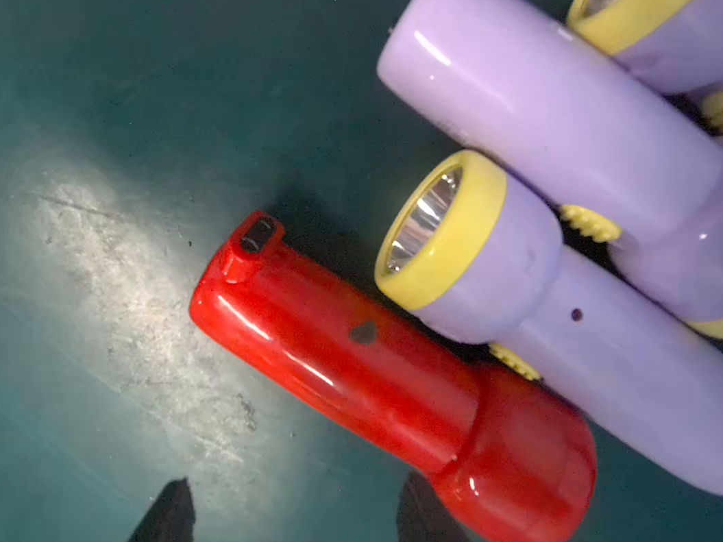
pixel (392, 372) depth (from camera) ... 13.7 centimetres
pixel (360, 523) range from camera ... 18.6 centimetres
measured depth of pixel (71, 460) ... 17.1 centimetres
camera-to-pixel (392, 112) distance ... 15.9 centimetres
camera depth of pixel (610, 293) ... 14.3 centimetres
